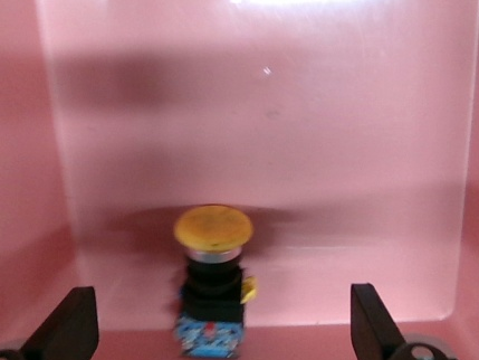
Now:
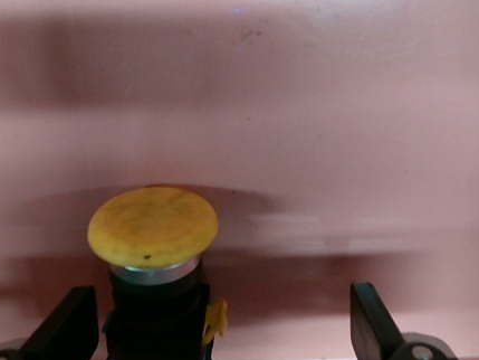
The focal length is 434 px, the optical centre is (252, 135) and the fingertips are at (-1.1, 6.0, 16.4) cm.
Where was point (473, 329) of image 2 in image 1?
[415, 301]
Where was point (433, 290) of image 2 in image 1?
[387, 273]
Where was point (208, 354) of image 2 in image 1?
[243, 313]
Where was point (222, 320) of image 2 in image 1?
[253, 290]
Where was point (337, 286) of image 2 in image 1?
[326, 271]
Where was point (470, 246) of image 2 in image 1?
[410, 243]
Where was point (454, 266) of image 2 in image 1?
[401, 257]
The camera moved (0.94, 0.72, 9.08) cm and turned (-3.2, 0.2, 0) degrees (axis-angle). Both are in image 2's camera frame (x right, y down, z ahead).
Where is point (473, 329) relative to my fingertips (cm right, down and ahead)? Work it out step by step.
In image 1: (415, 301)
Lens distortion: small
With the camera's turn undone = (415, 301) rotated by (3.2, -0.2, 0) degrees = (410, 274)
Parallax in x = 410 - 473 = -63 px
Pixels from centre = 410 - 252 = 158 px
Depth = (focal length · move right - pixels from centre · move ahead) / parallax = (434 · 0.94 - 158 · 9.08) / (-63) = (407.96 - 1434.64) / (-63) = -1026.68 / (-63) = 16.3 cm
Right of the camera ≈ 8.5 cm
Down from the camera ≈ 7.3 cm
From the fingertips = (right, down, depth) - fingertips = (8.5, 7.3, 16.3) - (-1.1, 6.0, 16.4) = (9.6, 1.3, -0.1) cm
Is that point where the fingertips would close? no
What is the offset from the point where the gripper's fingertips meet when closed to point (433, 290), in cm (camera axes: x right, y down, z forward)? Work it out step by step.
In image 1: (387, 273)
Lens distortion: small
With the camera's turn undone = (387, 273) rotated by (3.2, -0.2, 0) degrees = (383, 247)
Parallax in x = 383 - 433 = -50 px
Pixels from centre = 383 - 252 = 131 px
Depth = (focal length · move right - pixels from centre · move ahead) / parallax = (434 · 0.94 - 131 · 9.08) / (-50) = (407.96 - 1189.48) / (-50) = -781.52 / (-50) = 15.6 cm
Right of the camera = (x - centre x) · depth / focal length = (433 - 252) · 15.6 / 434 = 6.5 cm
Down from the camera = (y - centre y) · depth / focal length = (290 - 135) · 15.6 / 434 = 5.6 cm
From the fingertips = (right, down, depth) - fingertips = (6.5, 5.6, 15.6) - (-1.1, 6.0, 16.4) = (7.6, -0.4, -0.8) cm
Is that point where the fingertips would close? no
